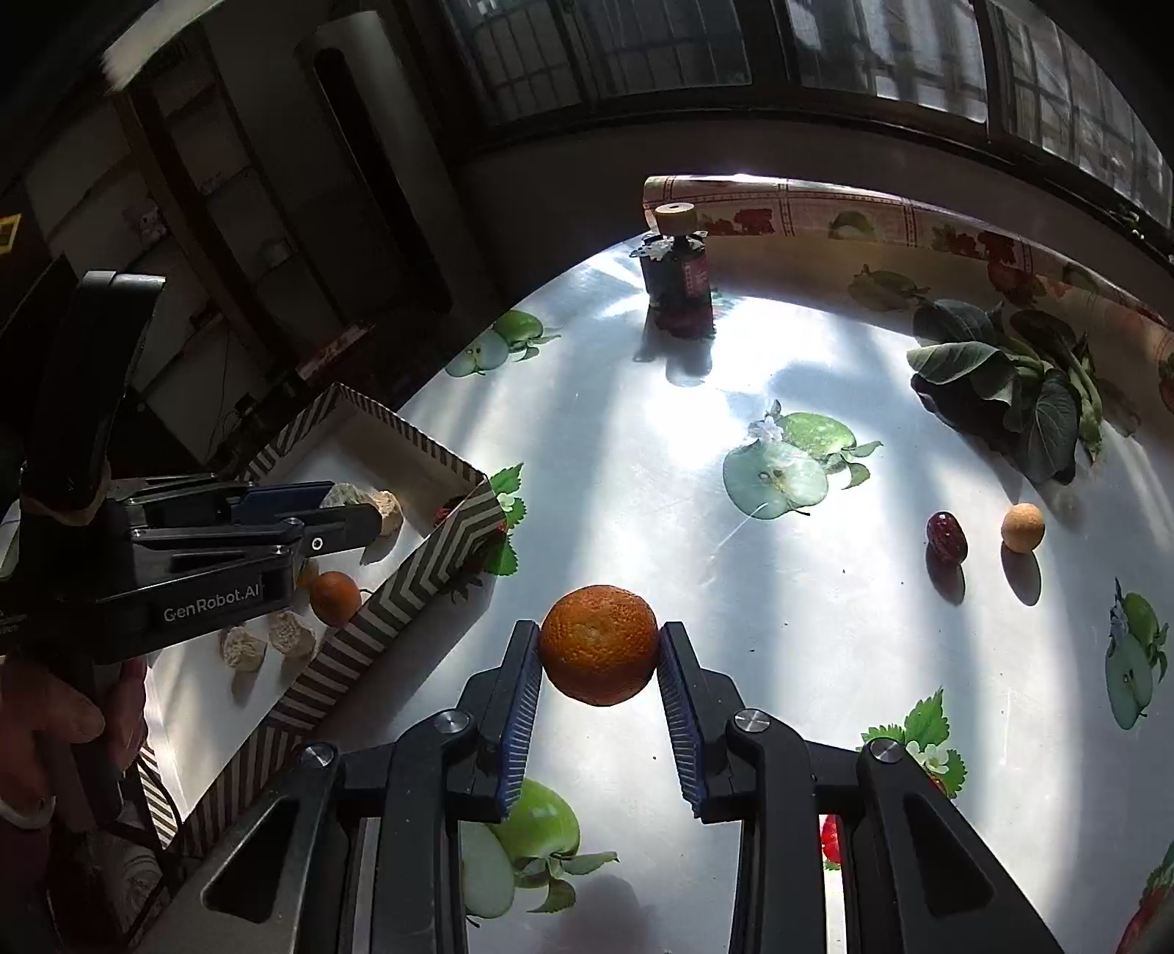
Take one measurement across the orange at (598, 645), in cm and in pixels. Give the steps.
True size ≈ 3.2 cm
Endpoints: (598, 585), (598, 705)
Apparent size = 705 - 585 = 120 px
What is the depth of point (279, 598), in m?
0.116
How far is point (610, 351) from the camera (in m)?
0.341
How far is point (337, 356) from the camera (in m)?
1.210
